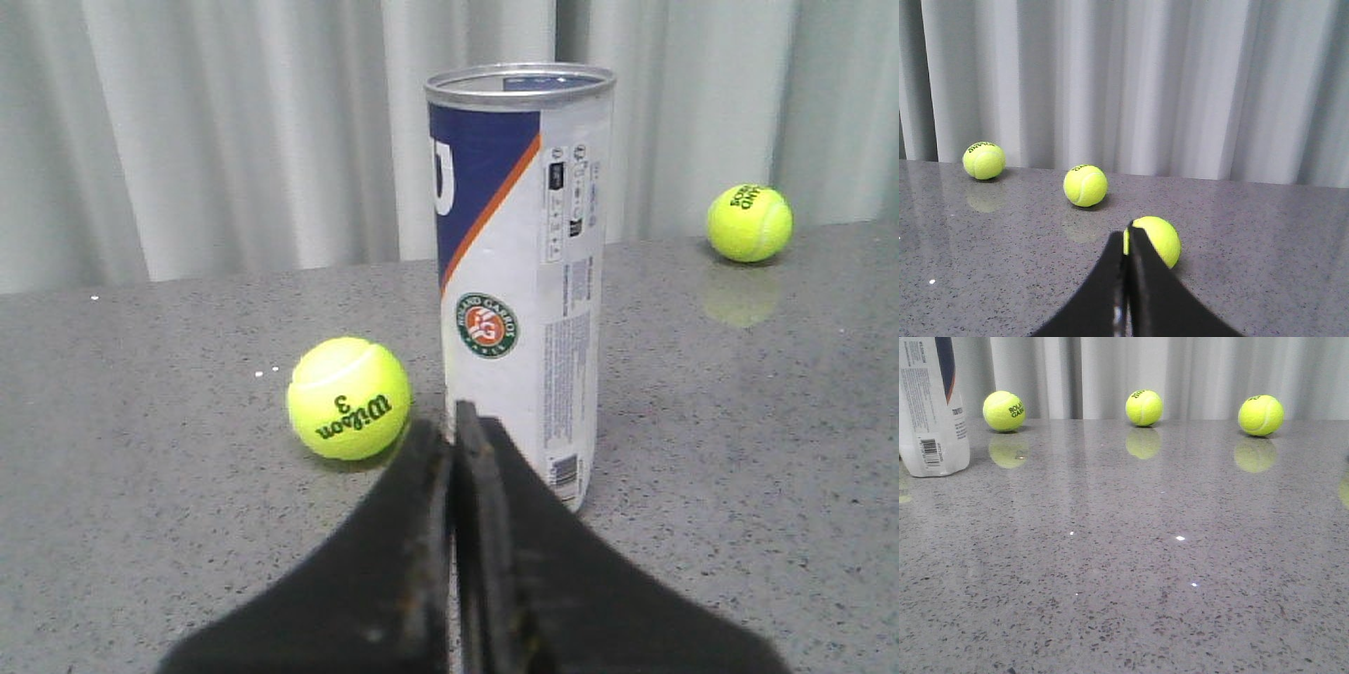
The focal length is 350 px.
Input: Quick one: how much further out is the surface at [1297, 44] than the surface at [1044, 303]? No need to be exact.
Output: approximately 27 cm
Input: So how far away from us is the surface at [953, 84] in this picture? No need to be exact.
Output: approximately 65 cm
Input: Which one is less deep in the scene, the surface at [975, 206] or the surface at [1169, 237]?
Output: the surface at [1169, 237]
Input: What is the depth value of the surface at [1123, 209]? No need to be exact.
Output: approximately 55 cm
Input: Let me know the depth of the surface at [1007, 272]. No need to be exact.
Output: approximately 39 cm
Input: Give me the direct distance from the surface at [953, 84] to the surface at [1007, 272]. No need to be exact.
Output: approximately 41 cm
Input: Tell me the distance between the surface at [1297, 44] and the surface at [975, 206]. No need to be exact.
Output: approximately 61 cm
